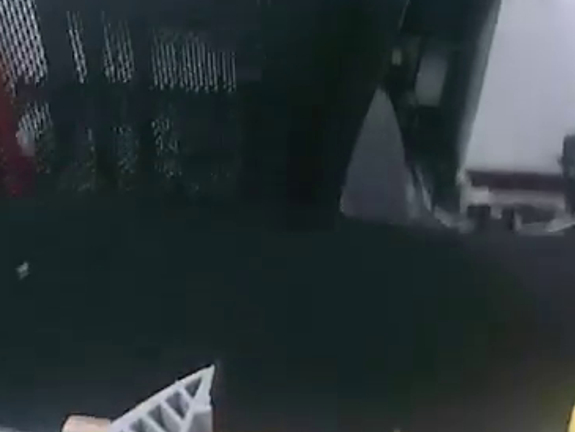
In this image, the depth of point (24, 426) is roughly 28.7 centimeters.
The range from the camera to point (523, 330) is 34.8 centimeters.
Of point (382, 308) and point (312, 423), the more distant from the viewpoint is point (382, 308).
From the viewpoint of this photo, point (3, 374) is 31.0 centimeters away.
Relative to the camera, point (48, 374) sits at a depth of 31.1 centimeters.
